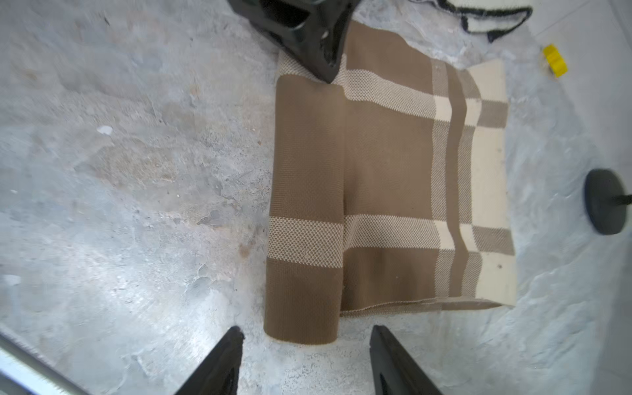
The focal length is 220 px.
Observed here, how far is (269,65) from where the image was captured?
0.221 metres

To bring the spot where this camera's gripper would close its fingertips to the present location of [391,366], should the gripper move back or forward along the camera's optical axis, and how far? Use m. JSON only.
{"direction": "back", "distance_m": 0.023}

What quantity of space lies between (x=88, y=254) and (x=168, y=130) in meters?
0.104

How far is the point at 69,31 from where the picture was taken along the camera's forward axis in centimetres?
16.9

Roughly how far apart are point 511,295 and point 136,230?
44.8 cm

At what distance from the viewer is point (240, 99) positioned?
20.8cm

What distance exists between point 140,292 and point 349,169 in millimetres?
203

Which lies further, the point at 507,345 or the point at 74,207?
the point at 507,345

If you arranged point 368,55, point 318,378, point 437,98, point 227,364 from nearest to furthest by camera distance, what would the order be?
point 227,364, point 318,378, point 368,55, point 437,98

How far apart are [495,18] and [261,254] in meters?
0.459

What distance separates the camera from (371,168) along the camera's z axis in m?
0.236

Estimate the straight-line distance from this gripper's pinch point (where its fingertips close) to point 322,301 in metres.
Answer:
0.084

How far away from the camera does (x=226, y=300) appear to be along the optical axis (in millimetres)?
188

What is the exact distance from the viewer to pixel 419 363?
0.813 ft

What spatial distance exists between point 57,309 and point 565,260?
0.630 metres

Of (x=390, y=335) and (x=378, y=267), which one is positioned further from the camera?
(x=378, y=267)

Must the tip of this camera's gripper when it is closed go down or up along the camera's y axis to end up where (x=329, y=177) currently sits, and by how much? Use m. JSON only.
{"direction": "up", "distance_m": 0.074}

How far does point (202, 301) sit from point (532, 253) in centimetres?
45.3

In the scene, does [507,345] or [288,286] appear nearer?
[288,286]

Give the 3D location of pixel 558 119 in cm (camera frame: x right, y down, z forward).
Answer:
(44.5, -14.5, 39.3)

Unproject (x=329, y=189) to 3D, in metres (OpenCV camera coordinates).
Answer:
(0.018, -0.014, 0.187)

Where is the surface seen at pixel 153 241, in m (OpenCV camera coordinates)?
(-0.122, 0.025, 0.175)

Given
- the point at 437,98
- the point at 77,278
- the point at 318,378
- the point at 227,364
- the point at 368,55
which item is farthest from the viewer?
the point at 437,98

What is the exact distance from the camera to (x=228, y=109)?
204 millimetres

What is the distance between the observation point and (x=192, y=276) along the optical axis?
181 millimetres

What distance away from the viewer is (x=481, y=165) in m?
0.307

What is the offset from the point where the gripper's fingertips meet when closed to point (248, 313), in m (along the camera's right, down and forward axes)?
(-0.052, 0.036, 0.098)
